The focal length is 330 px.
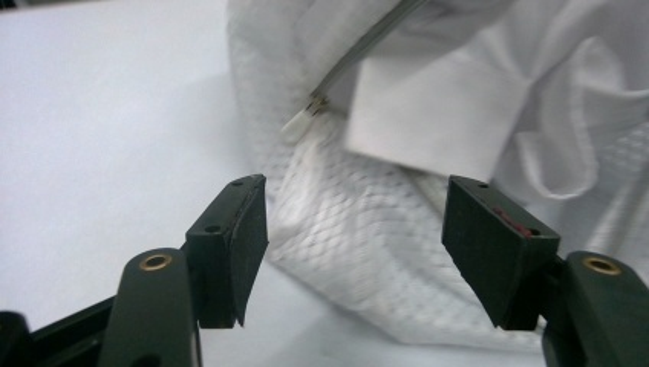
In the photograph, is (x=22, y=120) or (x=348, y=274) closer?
(x=348, y=274)

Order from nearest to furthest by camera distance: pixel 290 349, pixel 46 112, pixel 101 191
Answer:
pixel 290 349 → pixel 101 191 → pixel 46 112

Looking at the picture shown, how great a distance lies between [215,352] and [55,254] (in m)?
0.085

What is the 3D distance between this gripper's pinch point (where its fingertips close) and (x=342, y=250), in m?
0.042

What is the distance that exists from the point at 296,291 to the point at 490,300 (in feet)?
0.267

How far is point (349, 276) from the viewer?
14.2 cm

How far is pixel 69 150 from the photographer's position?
188 millimetres

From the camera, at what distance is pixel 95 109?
0.217 m

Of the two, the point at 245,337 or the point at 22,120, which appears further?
the point at 22,120

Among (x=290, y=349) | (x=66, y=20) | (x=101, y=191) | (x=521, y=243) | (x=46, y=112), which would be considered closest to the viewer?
(x=521, y=243)

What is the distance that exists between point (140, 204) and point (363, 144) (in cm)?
11.5

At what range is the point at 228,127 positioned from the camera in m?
0.213

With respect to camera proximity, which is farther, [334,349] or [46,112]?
[46,112]

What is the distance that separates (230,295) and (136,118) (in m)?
0.189

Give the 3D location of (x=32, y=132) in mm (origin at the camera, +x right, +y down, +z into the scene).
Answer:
(-174, -31, 197)

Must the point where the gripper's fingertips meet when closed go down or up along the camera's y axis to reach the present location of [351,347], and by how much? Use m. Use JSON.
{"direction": "down", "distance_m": 0.054}

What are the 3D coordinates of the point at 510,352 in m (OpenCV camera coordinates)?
(0.072, 0.066, 0.128)

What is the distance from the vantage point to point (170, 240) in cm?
15.2

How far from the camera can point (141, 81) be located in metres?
0.246

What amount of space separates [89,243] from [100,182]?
4.0 centimetres

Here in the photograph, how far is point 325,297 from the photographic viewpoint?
0.452ft

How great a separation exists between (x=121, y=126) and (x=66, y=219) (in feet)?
0.245

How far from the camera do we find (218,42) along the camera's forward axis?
11.74 inches

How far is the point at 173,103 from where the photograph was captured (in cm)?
22.8

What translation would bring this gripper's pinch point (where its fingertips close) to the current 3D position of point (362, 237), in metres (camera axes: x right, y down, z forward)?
(0.008, 0.018, 0.042)

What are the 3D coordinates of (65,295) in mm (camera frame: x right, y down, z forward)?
(-103, 44, 130)

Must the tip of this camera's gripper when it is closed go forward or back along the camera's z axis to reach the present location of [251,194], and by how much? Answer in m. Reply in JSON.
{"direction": "back", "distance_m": 0.024}
